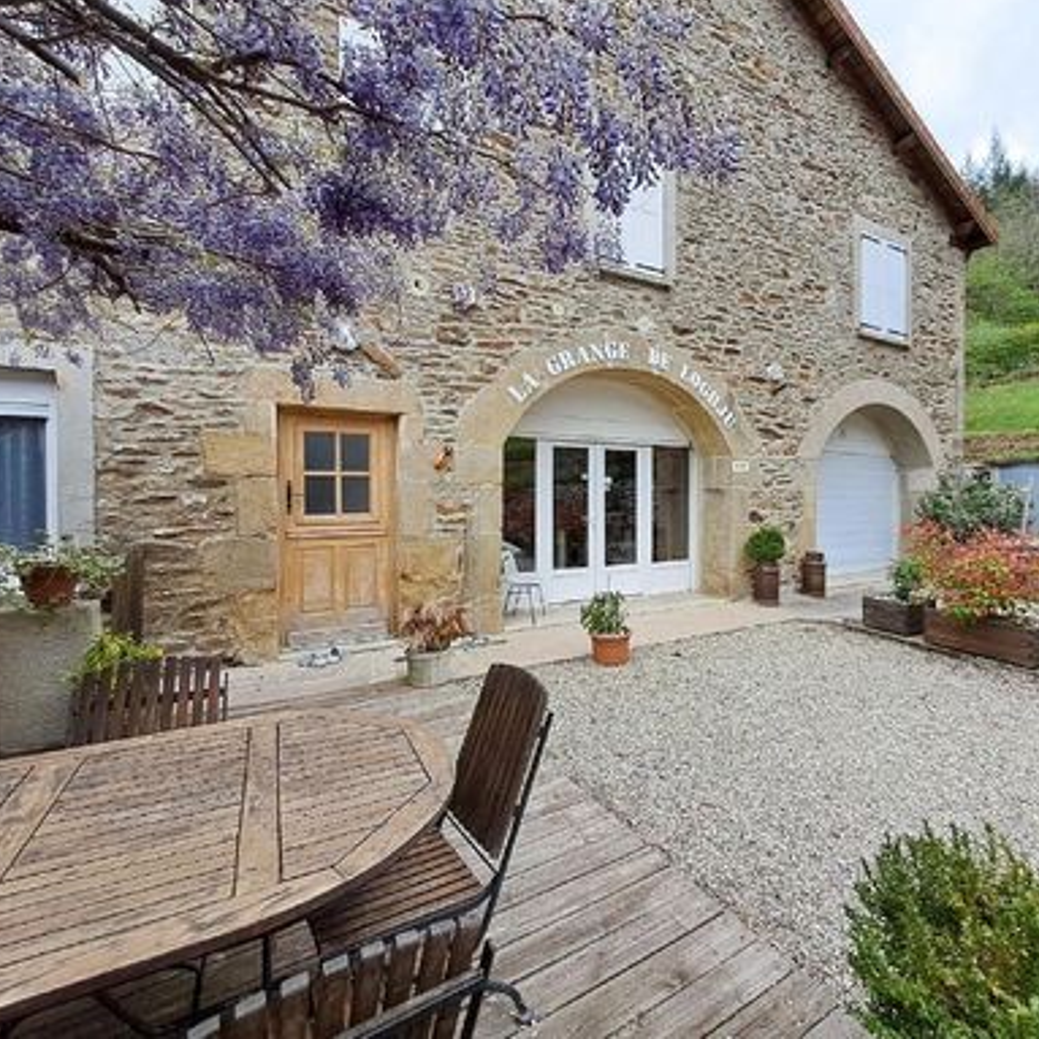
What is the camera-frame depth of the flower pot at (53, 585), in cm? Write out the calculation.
Edges: (21, 582), (78, 582)
Real span across the line of sight: about 27.6 cm
Apparent span = 78 - 21 = 57 px
Focal length: about 650 px
Depth = focal length * real span / apparent span = 650 * 27.6 / 57 = 314.7 cm
